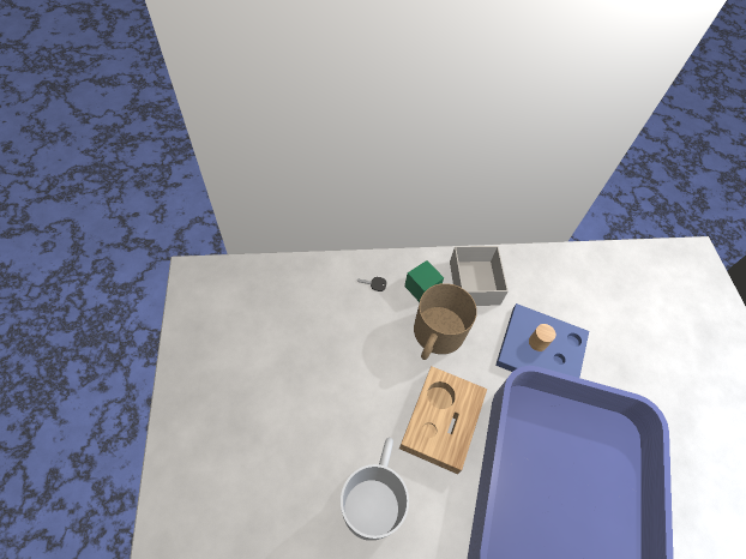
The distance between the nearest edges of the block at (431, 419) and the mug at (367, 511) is 1.3 centimetres.
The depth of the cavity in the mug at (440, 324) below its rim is 6.7 centimetres.
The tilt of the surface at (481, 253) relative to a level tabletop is 89 deg.
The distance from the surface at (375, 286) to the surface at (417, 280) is 7.1 centimetres.
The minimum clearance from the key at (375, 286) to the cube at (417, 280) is 2.8 centimetres.
